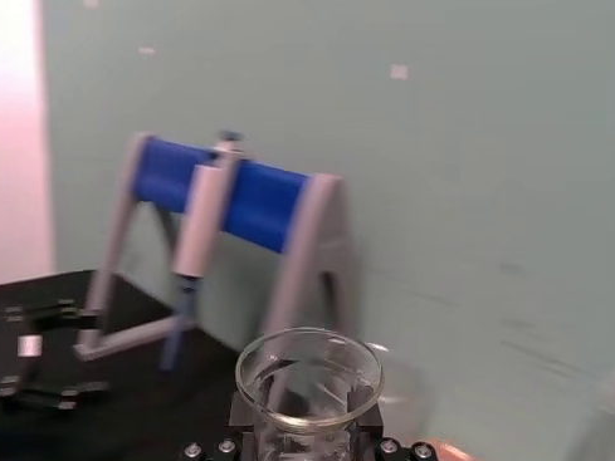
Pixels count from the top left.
In this picture, how far from the camera is the spot at (110,449)? Give it in cm. Answer: 44
Work out how far the spot at (557,226) is from the camera's viewpoint. Give it in cm. Answer: 37
What distance is the spot at (53,19) from the camera at? Give it in cm. Answer: 89
How far from the camera would you say the spot at (101,373) is? Give it in cm. Answer: 55
which one closer to camera, the spot at (101,20) or the spot at (268,224)? Answer: spot at (268,224)
Is the spot at (232,191) less than 30 cm away from where the picture was taken? Write 1 for yes and 0 for no. Answer: 0
Estimate the distance that separates the spot at (101,373) and the spot at (557,226). Give it in cm. Answer: 49
